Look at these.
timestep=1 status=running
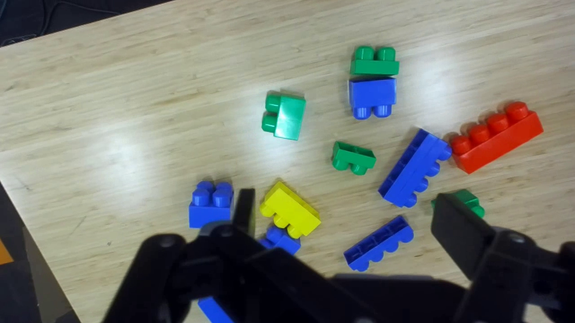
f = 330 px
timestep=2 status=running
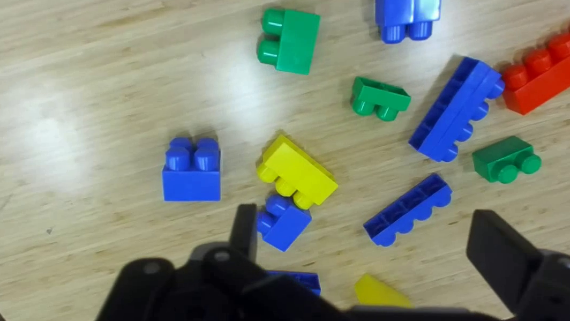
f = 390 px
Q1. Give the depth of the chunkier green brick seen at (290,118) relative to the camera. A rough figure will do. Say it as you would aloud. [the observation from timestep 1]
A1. Forty-nine centimetres.

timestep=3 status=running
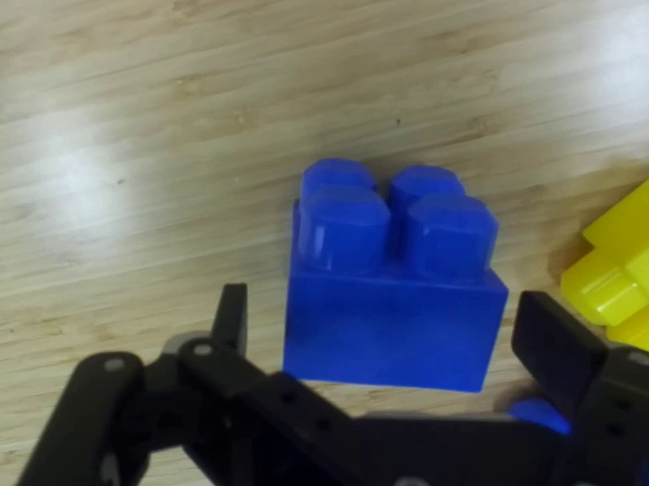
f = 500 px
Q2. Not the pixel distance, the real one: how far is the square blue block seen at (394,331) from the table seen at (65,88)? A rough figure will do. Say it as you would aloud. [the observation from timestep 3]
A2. Fourteen centimetres.

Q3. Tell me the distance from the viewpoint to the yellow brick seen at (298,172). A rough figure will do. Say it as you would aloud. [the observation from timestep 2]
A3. Forty-nine centimetres.

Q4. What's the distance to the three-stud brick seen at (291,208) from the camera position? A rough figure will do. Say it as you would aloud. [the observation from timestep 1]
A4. Fifty-four centimetres.

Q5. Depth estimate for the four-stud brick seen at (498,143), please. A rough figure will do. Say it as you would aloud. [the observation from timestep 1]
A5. Fifty-one centimetres.

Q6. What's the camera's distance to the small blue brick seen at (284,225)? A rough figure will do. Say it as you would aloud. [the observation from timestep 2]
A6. Fifty-two centimetres.

